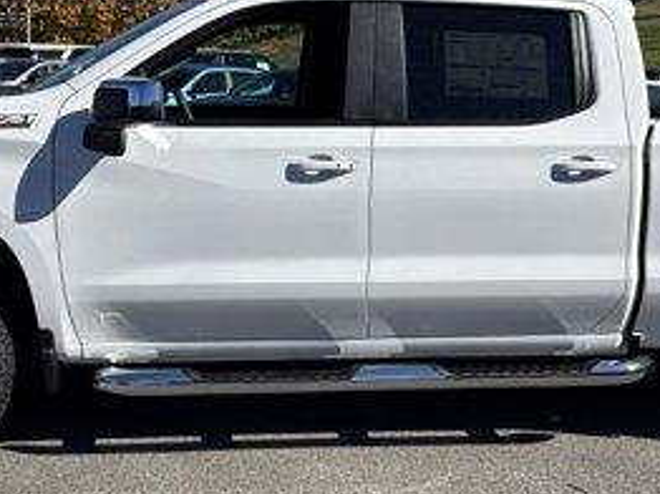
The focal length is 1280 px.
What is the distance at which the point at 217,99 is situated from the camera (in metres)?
5.40

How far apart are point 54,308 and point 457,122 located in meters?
1.76

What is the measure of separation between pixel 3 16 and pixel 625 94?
7460cm

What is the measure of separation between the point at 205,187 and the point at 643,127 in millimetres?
1815

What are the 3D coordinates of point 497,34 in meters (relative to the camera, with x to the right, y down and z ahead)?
(0.69, -0.88, 5.28)

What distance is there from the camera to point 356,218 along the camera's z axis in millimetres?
5076

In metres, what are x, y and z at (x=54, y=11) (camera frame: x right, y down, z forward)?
(-15.69, -13.41, 73.06)

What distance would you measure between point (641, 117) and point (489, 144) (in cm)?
67

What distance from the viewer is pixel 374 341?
524cm

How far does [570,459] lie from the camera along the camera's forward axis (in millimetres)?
5355

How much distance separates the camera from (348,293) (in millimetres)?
5124

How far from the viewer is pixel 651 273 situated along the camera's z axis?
17.4 feet

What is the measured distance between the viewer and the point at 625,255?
527 cm

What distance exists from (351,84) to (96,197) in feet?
3.63

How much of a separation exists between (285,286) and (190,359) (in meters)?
0.49

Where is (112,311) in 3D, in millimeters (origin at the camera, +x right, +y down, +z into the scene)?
(-857, 252, 5069)

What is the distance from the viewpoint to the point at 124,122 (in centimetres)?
480

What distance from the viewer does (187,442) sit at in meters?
5.50
